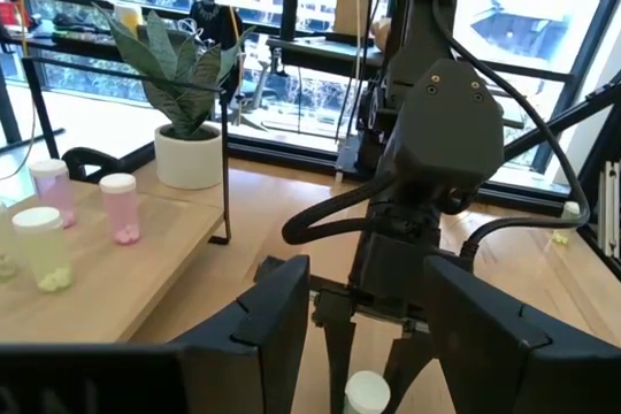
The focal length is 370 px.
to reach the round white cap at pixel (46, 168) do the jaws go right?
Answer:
no
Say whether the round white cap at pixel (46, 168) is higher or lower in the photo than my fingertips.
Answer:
higher
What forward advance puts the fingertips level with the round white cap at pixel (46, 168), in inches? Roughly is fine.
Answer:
9
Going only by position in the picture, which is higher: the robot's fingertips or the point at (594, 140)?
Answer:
the point at (594, 140)
